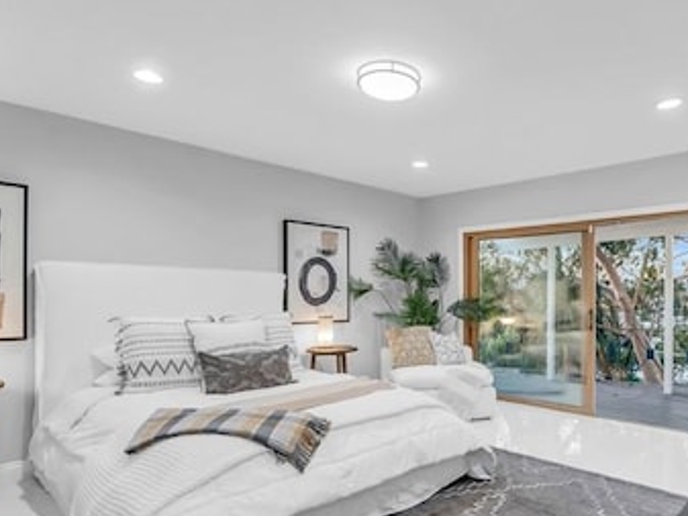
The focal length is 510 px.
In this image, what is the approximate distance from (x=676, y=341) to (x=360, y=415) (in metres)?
4.68

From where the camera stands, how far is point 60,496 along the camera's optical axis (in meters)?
2.90

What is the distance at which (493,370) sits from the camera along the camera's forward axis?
5488mm

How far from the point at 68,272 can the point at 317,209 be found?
2203 mm

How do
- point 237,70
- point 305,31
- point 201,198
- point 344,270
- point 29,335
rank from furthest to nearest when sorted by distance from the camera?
point 344,270, point 201,198, point 29,335, point 237,70, point 305,31

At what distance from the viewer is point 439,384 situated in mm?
4370

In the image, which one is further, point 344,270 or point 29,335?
point 344,270

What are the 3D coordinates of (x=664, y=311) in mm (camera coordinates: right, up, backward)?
(3686, -601, -5293)

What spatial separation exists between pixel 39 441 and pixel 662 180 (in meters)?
4.81

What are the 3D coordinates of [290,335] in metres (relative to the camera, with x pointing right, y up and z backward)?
(-0.37, -0.61, -4.07)

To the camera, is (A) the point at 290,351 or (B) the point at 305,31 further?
(A) the point at 290,351

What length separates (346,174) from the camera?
519 centimetres

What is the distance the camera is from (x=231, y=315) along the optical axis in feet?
14.2

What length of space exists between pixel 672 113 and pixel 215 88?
112 inches

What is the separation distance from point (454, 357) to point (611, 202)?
2058mm

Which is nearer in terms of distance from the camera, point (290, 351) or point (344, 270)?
point (290, 351)

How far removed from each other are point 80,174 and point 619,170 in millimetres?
4234

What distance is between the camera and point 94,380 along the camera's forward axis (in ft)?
12.0

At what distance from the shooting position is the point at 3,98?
3.73 metres

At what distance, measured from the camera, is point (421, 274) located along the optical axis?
5.60 m

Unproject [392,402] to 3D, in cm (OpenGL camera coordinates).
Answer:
(29, -82, -284)

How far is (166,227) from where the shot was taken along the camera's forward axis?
4.34m

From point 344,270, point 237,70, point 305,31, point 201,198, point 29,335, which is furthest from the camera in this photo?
point 344,270
